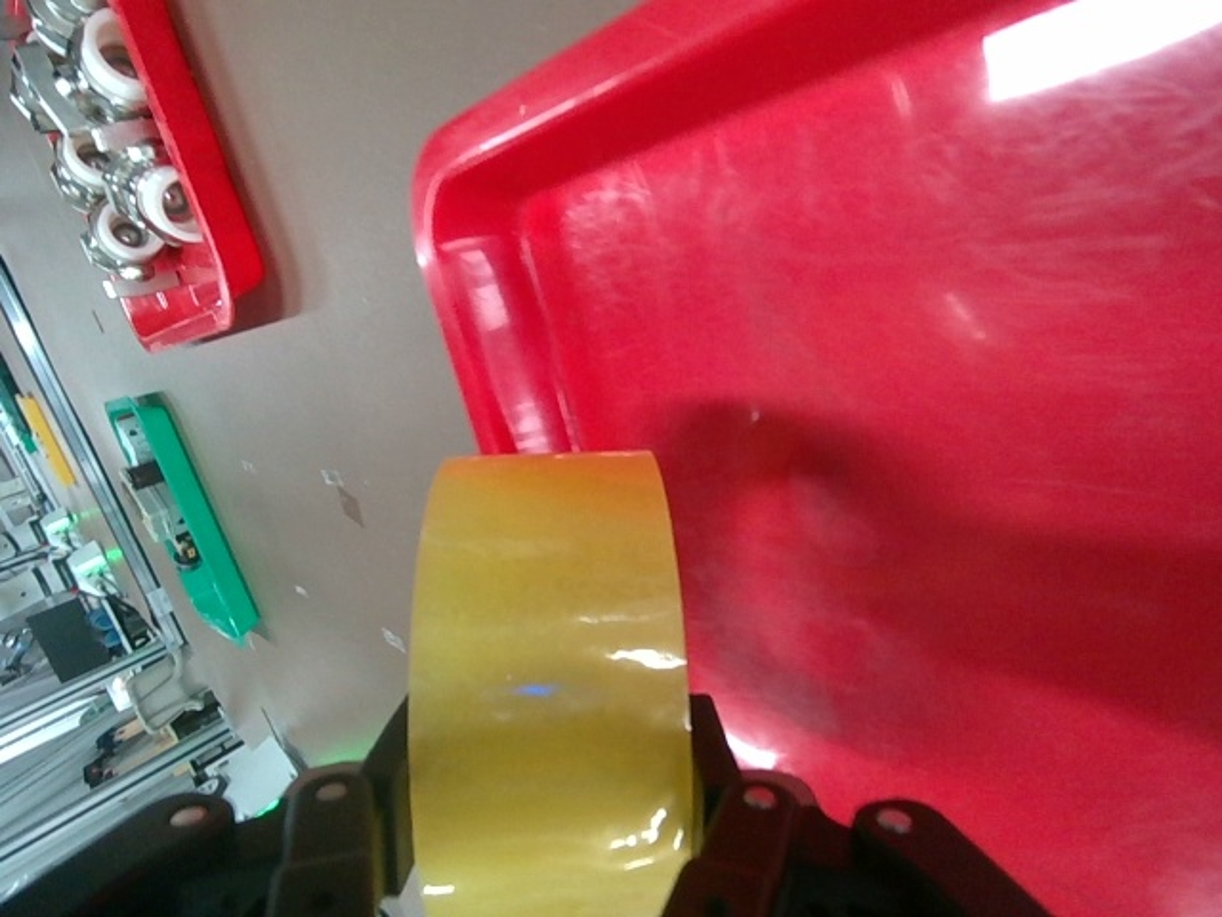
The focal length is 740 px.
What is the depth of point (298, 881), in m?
0.089
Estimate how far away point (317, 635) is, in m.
0.714
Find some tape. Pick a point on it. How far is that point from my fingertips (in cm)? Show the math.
Where the fingertips would meet: pixel (567, 730), depth ≈ 16.4 cm
Tape: pixel (545, 669), depth ≈ 12.3 cm
Ahead = object depth − fingertip depth = 12.3 − 16.4 = -4.1 cm
Right of the fingertips ≈ -0.1 cm
Down from the fingertips ≈ -2.5 cm
Distance = √(ahead² + right² + down²) = √((-4.1)² + (-0.1)² + (-2.5)²) = 4.8 cm
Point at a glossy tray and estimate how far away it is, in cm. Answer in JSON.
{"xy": [917, 383], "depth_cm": 17.3}
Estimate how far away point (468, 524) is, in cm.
13.9
